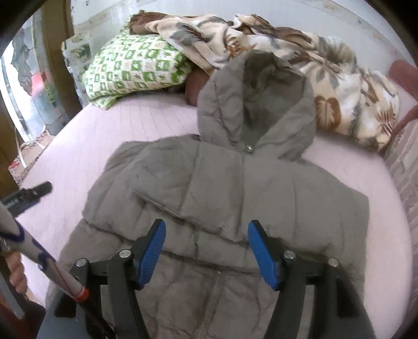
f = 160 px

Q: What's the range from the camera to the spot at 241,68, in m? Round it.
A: It's about 0.25 metres away.
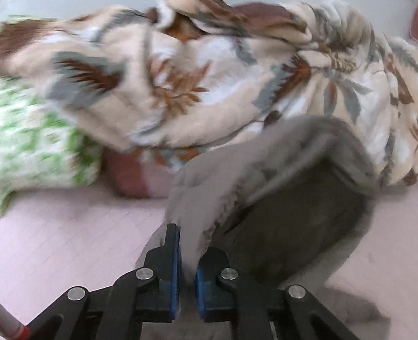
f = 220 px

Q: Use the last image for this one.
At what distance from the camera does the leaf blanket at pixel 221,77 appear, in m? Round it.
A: Roughly 0.34 metres from the viewpoint.
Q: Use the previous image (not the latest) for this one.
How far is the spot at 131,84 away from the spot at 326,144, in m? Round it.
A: ~0.66 metres
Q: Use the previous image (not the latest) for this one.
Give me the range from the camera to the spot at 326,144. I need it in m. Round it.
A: 0.37 metres, roughly.
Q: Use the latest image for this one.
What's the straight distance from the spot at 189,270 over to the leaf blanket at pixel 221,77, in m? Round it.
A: Close to 0.33 metres.
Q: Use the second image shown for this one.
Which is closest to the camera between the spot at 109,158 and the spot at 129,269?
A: The spot at 129,269 sits closer.
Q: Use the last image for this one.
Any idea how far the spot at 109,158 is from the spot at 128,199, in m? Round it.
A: Best guess: 0.09 metres.
